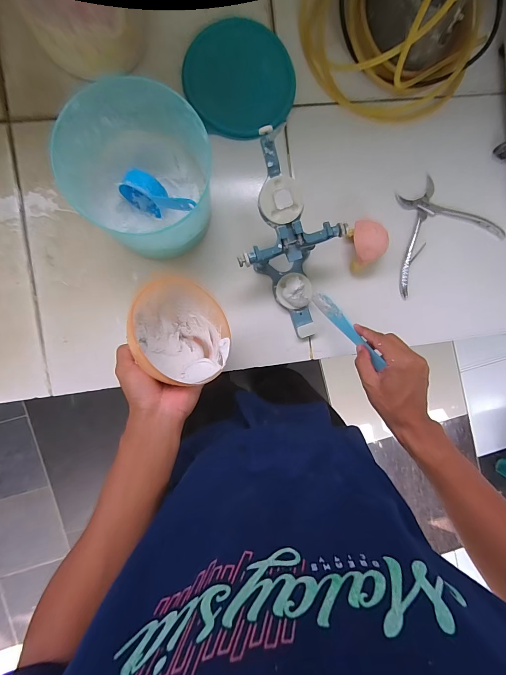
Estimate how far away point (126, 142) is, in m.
0.342
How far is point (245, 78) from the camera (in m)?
0.470
